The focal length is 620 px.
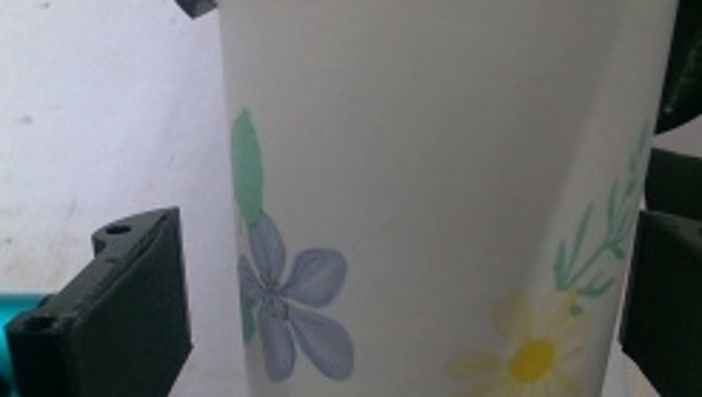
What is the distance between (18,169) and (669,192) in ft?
0.931

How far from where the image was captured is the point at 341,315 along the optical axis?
6.2 cm

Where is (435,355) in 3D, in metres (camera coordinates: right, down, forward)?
(0.008, 0.016, 0.061)

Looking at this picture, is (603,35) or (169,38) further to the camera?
(169,38)

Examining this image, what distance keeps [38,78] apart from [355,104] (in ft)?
0.667

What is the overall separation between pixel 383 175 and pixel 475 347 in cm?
2.0

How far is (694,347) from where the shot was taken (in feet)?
0.258

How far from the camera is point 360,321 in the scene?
0.201 ft

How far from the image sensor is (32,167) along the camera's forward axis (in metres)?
0.202

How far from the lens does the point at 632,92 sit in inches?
2.40

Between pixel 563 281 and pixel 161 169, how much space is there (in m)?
0.161

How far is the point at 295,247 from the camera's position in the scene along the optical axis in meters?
0.062

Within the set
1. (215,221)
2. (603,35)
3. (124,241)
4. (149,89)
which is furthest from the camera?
(149,89)

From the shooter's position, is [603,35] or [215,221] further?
[215,221]

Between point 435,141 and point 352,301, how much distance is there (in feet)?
0.059

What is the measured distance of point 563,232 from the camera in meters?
0.060

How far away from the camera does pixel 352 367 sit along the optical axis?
0.208 feet

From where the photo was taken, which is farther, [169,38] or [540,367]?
[169,38]

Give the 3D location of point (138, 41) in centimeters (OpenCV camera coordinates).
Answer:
(-7.7, -5.7, 22.9)

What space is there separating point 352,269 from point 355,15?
23 millimetres

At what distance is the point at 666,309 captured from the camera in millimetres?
86

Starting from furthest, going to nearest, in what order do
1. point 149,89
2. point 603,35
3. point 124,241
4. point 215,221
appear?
1. point 149,89
2. point 215,221
3. point 124,241
4. point 603,35

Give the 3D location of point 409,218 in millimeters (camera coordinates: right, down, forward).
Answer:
(5, 2, 57)
